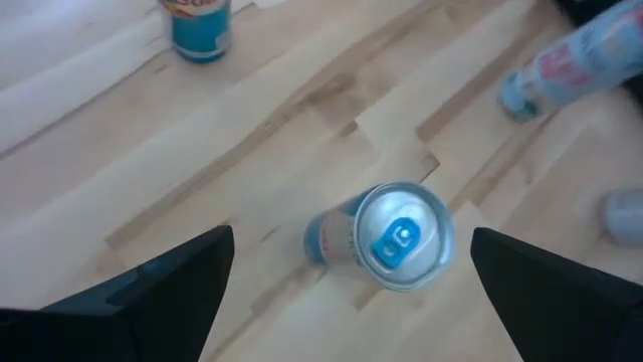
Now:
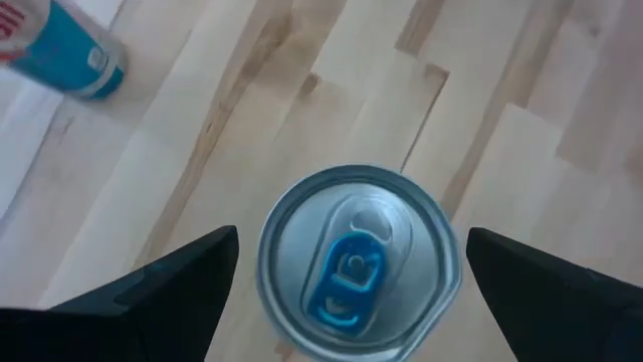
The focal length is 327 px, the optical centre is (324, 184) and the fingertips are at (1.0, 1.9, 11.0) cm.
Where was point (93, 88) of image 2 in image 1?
[202, 55]
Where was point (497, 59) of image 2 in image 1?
[471, 169]
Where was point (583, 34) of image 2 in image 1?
[522, 179]
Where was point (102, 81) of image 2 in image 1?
[211, 54]
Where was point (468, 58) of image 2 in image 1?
[455, 160]
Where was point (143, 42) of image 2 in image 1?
[247, 41]
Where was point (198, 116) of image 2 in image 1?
[264, 111]
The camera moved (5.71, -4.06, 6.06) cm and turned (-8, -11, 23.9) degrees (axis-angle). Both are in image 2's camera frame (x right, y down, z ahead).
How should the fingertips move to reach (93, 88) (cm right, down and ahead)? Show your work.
Same point in image 1: (202, 55)
Lens distortion: small
Without the rotation = (202, 55) rotated by (8, 11, -23.9) degrees = (214, 60)
Shift in x = 214 - 93 = 121 px
Pixels from centre = 214 - 324 = -110 px
Depth = (focal length * move right - pixels from centre * move ahead) / shift = (327 * 5.71 - (-110) * 6.06) / 121 = (1867.17 - (-666.6)) / 121 = 2533.77 / 121 = 20.9 cm
Right of the camera: about -14.9 cm
Down from the camera: about -6.2 cm
From the fingertips = (right, down, depth) - fingertips = (-14.9, -6.2, 20.9) - (1.0, 1.9, 11.0) = (-15.9, -8.1, 9.9) cm
If I closed now, would that point be between the fingertips? no
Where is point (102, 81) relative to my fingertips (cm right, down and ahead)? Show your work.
Same point in image 1: (211, 54)
Lens distortion: small
Without the rotation = (211, 54) rotated by (8, 11, -23.9) degrees = (221, 55)
Shift in x = 221 - 102 = 119 px
Pixels from centre = 221 - 324 = -103 px
Depth = (focal length * move right - pixels from centre * move ahead) / shift = (327 * 5.71 - (-103) * 6.06) / 119 = (1867.17 - (-624.18)) / 119 = 2491.35 / 119 = 20.9 cm
Right of the camera: about -14.4 cm
Down from the camera: about -6.6 cm
From the fingertips = (right, down, depth) - fingertips = (-14.4, -6.6, 20.9) - (1.0, 1.9, 11.0) = (-15.4, -8.5, 9.9) cm
If I closed now, would that point be between the fingertips? no
